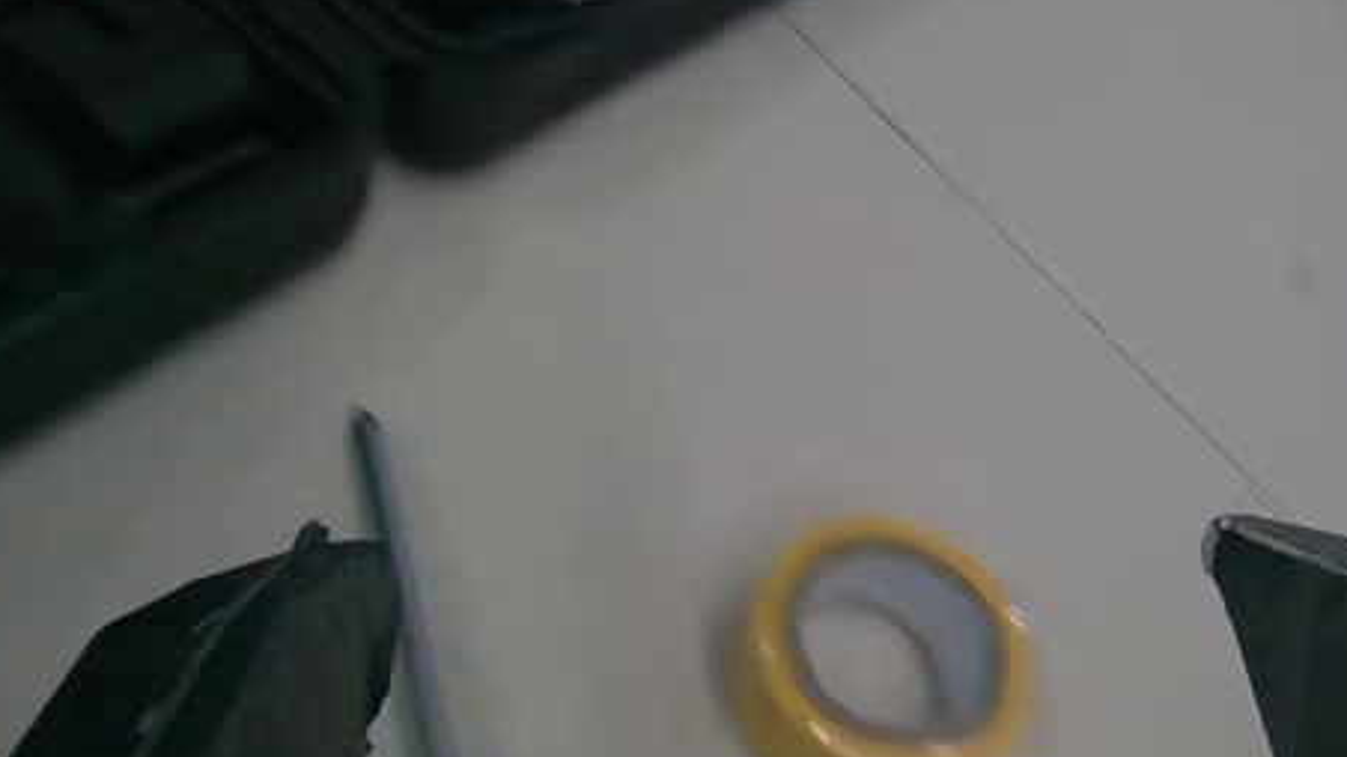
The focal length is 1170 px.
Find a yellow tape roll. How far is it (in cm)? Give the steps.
Location: (886, 567)
Endpoints: (749, 646), (1028, 690)
Span in pixels = sqrt((1028 - 749)^2 + (690 - 646)^2) = 282 px
Actual span ≈ 4.6 cm
Distance = focal length * actual span / span in pixels = 1170 * 4.6 / 282 = 19.1 cm
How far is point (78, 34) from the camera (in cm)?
20.5
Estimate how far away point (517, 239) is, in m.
0.234
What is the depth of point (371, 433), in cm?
20.0
